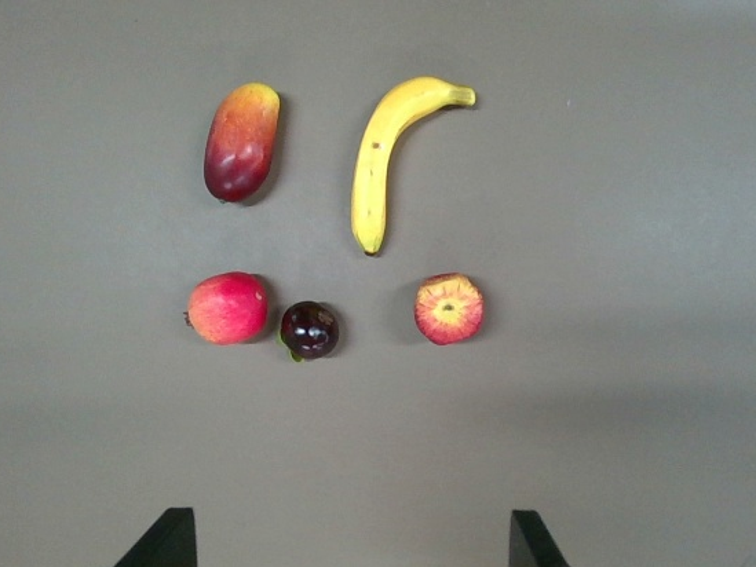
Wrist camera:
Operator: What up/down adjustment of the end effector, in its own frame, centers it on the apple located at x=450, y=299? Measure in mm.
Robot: up: 67
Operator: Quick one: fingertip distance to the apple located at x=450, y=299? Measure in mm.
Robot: 366
